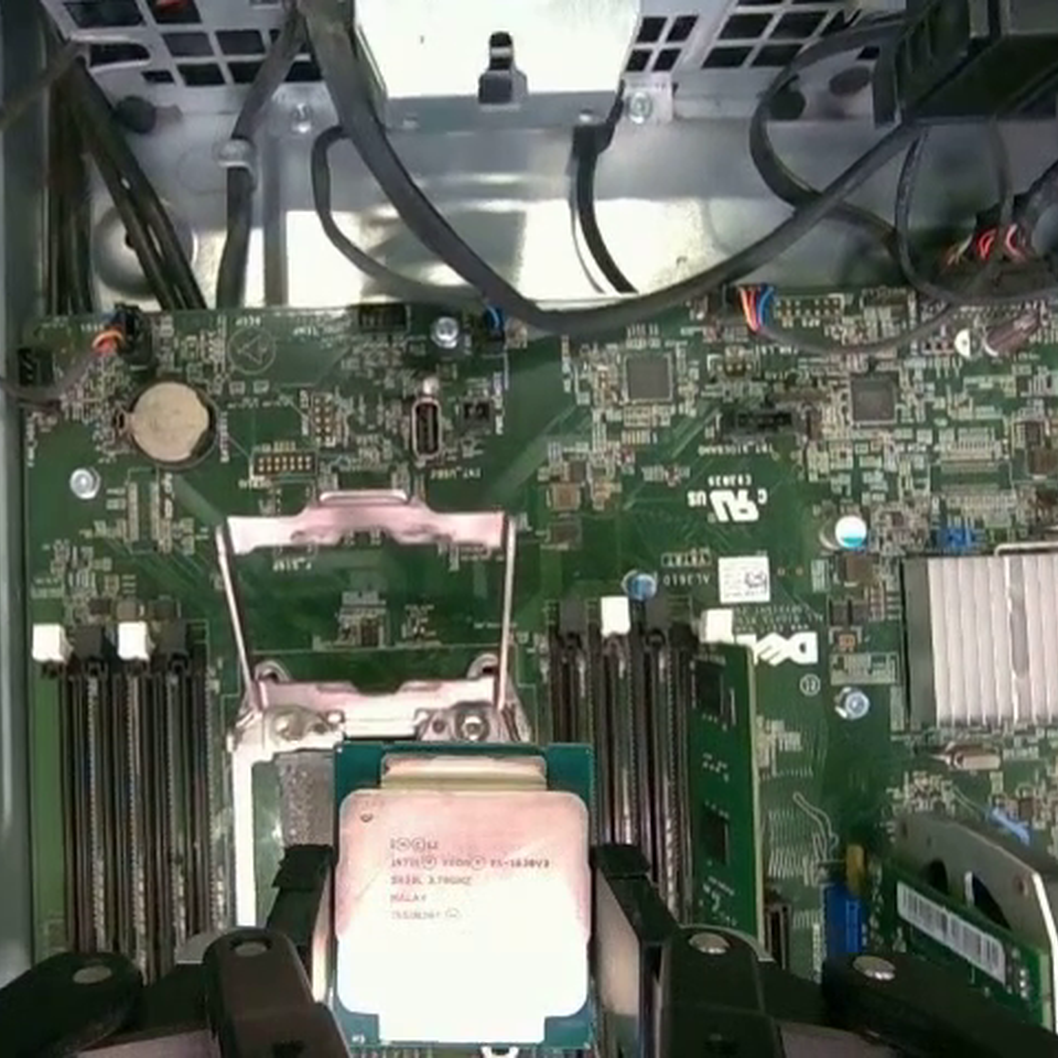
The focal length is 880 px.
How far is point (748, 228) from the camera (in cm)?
24.1
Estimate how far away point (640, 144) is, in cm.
24.2
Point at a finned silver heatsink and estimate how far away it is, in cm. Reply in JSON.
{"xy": [1006, 640], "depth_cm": 21.2}
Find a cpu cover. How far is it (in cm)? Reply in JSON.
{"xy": [366, 523], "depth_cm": 22.4}
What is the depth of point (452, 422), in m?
0.226
